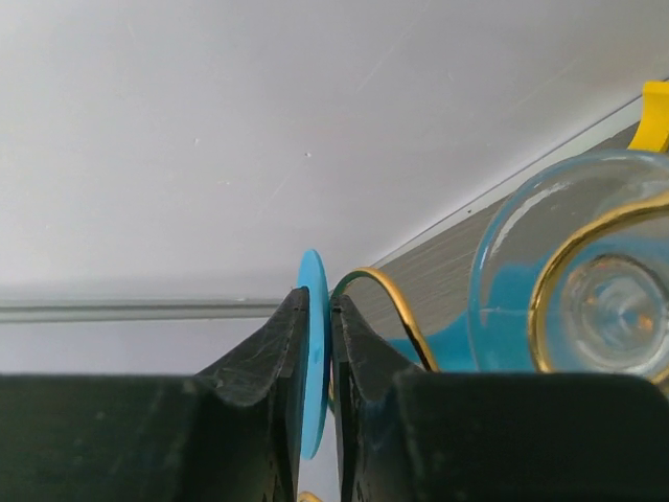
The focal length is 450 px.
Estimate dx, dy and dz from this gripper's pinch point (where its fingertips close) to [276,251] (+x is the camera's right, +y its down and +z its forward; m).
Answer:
(-0.076, -0.017, 0.485)

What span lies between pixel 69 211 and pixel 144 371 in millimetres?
377

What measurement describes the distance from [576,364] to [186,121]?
13.38 inches

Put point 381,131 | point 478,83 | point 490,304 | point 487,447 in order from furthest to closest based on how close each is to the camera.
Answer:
point 381,131, point 478,83, point 490,304, point 487,447

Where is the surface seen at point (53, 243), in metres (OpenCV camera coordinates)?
(-0.325, -0.009, 0.514)

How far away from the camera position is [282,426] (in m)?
0.08

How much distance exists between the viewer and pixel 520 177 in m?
0.50

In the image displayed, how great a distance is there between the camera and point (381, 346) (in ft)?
0.32

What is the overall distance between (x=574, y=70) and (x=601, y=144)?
0.299 feet

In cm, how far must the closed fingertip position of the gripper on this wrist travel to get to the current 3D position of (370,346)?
5.5

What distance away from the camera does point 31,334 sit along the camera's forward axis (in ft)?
2.23

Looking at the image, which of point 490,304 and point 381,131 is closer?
point 490,304

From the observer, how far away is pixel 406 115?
387mm

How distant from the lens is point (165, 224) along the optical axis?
510mm

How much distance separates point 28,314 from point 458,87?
686 millimetres

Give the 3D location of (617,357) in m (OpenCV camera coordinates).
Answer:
(0.045, 0.017, 0.072)

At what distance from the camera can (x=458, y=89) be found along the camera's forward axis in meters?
0.36

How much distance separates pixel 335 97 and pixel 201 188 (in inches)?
6.92

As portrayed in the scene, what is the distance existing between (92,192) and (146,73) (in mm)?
175

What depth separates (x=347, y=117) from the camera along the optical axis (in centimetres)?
37.9

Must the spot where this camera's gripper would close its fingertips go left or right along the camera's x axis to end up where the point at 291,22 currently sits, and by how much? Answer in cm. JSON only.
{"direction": "left", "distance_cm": 2.2}

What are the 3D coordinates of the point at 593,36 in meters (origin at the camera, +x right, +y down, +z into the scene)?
(0.188, -0.156, 0.328)

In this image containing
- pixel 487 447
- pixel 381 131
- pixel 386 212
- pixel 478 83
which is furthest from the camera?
pixel 386 212

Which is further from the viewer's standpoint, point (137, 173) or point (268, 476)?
point (137, 173)

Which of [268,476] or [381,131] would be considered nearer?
[268,476]

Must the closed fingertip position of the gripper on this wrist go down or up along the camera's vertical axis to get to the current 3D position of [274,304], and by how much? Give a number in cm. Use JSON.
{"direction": "down", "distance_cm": 8.6}

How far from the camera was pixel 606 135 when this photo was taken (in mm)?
417
